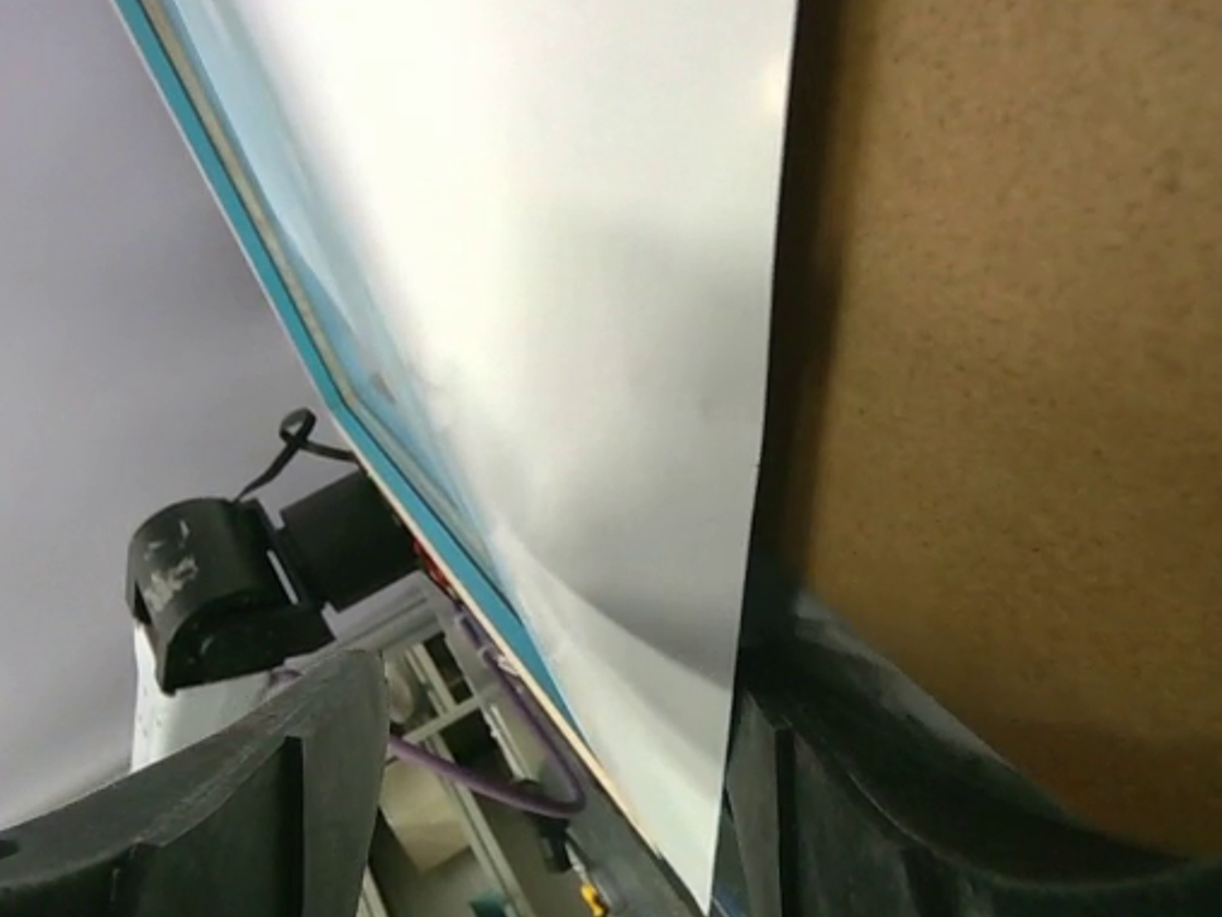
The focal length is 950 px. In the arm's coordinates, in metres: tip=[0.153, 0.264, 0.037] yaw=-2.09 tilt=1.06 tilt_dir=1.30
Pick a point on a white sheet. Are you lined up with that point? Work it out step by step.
White sheet: pixel (535, 150)
Spot straight below the gripper: (637, 625)
Gap right in the image ≈ -0.036 m
Gap up in the image ≈ 0.065 m
Image right, in the arm's axes = (cos(yaw), sin(yaw)) = (cos(-2.09), sin(-2.09)) = (-0.496, -0.868)
Image up, in the arm's axes = (-sin(yaw), cos(yaw)) = (0.868, -0.496)
Move = gap right × image right + gap up × image up = -0.036 × (-0.496, -0.868) + 0.065 × (0.868, -0.496) = (0.074, -0.001) m
Target = tip + move = (0.153, 0.264) + (0.074, -0.001) = (0.227, 0.263) m
Distance to move = √(0.074² + (-0.001)²) = 0.074 m
Lined up (within 0.02 m)? 0.074 ≥ 0.02, so no
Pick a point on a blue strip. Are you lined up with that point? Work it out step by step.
Blue strip: pixel (198, 138)
Spot straight below the gripper: (637, 625)
Gap right in the image ≈ -0.326 m
Gap up in the image ≈ -0.124 m (as if seen from straight overhead; perspective puts the point's pixel above the landing spot)
Image right, in the arm's axes = (cos(yaw), sin(yaw)) = (cos(-2.09), sin(-2.09)) = (-0.496, -0.868)
Image up, in the arm's axes = (-sin(yaw), cos(yaw)) = (0.868, -0.496)
Move = gap right × image right + gap up × image up = -0.326 × (-0.496, -0.868) + (-0.124) × (0.868, -0.496) = (0.054, 0.344) m
Target = tip + move = (0.153, 0.264) + (0.054, 0.344) = (0.207, 0.608) m
Distance to move = √(0.054² + 0.344²) = 0.348 m
Lined up (within 0.02 m)? 0.348 ≥ 0.02, so no
